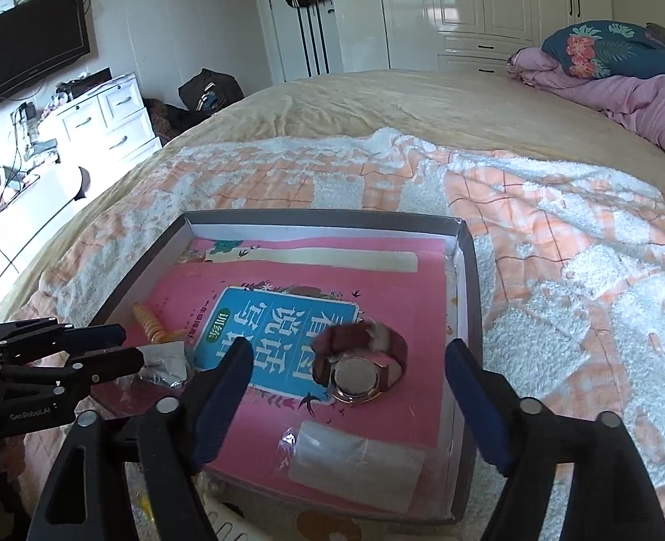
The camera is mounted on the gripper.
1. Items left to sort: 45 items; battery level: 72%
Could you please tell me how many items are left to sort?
45 items
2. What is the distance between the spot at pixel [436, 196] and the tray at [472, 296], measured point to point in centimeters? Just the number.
16.6
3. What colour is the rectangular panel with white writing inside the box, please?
The panel with white writing is blue.
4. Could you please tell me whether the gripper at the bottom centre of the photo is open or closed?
Open
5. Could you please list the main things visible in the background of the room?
Television, white drawers, black bag, white cupboards, pillow
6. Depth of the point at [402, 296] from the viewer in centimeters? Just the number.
23.9
